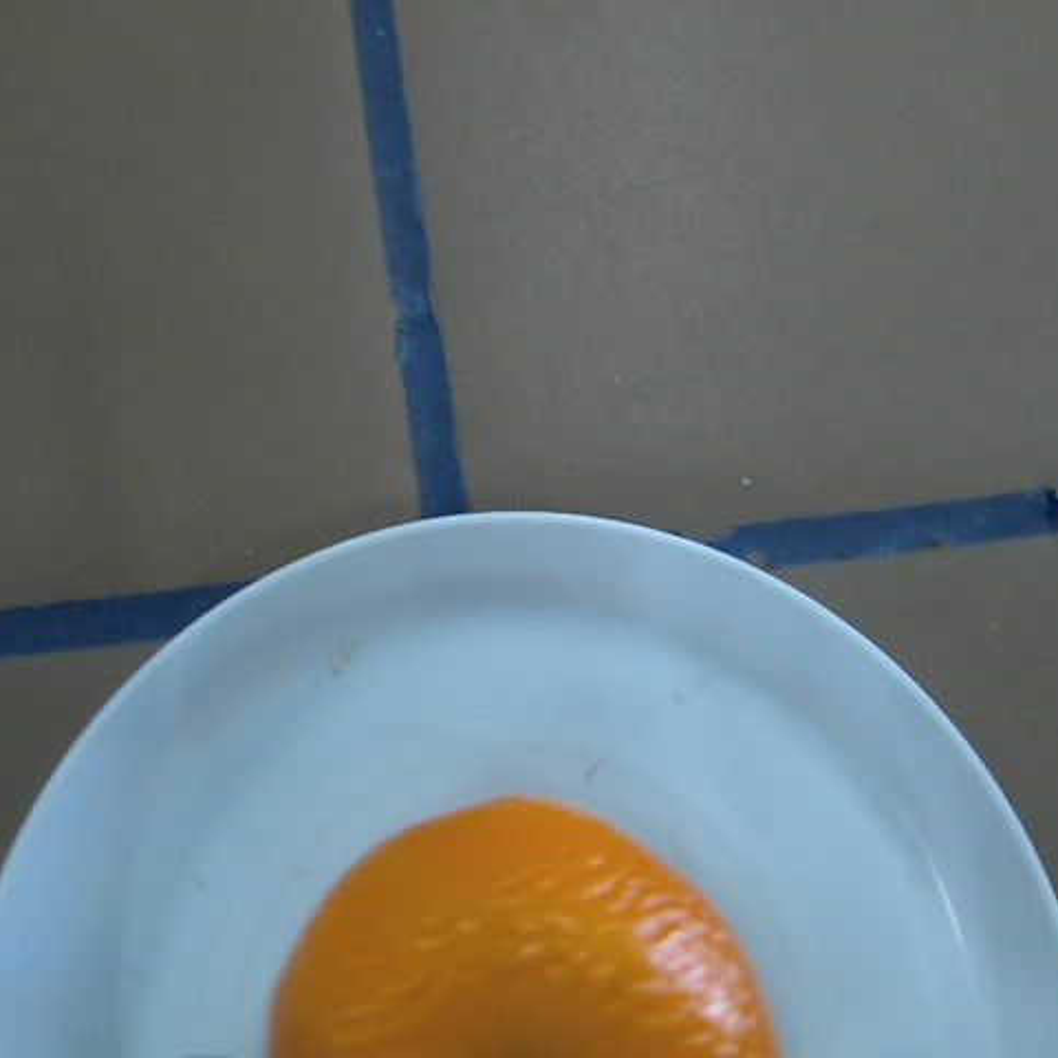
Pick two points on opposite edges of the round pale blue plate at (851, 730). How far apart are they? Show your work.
True size ≈ 16.8 cm
Edge pixels: (49, 785), (995, 785)
Size in the image = 995 - 49 = 946 px
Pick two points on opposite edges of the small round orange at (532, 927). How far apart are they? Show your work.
True size ≈ 7.5 cm
Edge pixels: (309, 927), (726, 927)
Size in the image = 726 - 309 = 417 px
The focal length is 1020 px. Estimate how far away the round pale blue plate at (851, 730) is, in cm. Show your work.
Distance from the camera = focal length * true size / size in the image = 1020 * 16.8 / 946 = 18.1 cm
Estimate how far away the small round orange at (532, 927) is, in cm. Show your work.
Distance from the camera = focal length * true size / size in the image = 1020 * 7.5 / 417 = 18.3 cm
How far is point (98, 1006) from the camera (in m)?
0.18
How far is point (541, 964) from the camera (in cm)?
16.9
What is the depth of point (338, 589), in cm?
18.7
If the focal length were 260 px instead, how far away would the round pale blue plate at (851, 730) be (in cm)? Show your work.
Distance from the camera = focal length * true size / size in the image = 260 * 16.8 / 946 = 4.6 cm
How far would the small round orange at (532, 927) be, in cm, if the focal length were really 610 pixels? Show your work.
Distance from the camera = focal length * true size / size in the image = 610 * 7.5 / 417 = 11.0 cm
